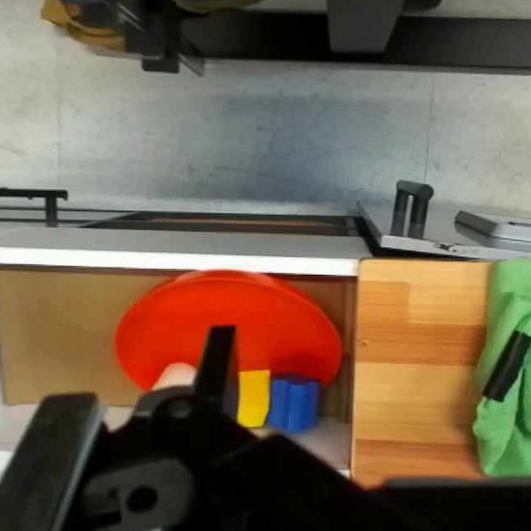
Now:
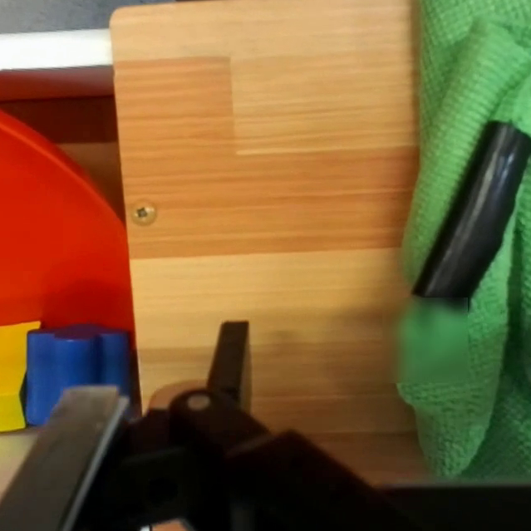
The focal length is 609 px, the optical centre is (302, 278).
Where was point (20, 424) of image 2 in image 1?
[263, 423]
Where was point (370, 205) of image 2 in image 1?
[462, 347]
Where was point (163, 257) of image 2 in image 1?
[370, 362]
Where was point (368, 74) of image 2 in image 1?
[466, 295]
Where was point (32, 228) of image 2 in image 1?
[284, 329]
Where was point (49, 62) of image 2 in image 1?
[324, 272]
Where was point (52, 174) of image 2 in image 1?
[307, 310]
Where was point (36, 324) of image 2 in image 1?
[269, 371]
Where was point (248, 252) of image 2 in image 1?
[407, 362]
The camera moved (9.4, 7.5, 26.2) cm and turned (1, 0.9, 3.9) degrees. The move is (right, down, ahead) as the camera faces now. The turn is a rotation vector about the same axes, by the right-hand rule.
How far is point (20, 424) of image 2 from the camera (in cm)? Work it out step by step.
In image 1: (263, 423)
Lens distortion: small
Corrected for the turn = (263, 423) rotated by (-1, -0.9, -3.9) degrees = (264, 437)
Shift in x = 264 − 20 = 244 px
Pixels from centre = 264 − 302 = -38 px
Depth = (focal length × move right − pixels from centre × move ahead) / shift = (609 × 9.4 − (-38) × 26.2) / 244 = (5724.6 − (-995.6)) / 244 = 6720.2 / 244 = 27.5 cm
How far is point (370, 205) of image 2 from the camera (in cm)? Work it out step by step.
In image 1: (462, 347)
Lens distortion: small
Corrected for the turn = (462, 347) rotated by (-1, -0.9, -3.9) degrees = (457, 347)
Shift in y = 347 − 205 = 142 px
Pixels from centre = 347 − 278 = 69 px
Depth = (focal length × move down − pixels from centre × move ahead) / shift = (609 × 7.5 − 69 × 26.2) / 142 = (4567.5 − 1807.8) / 142 = 2759.7 / 142 = 19.4 cm
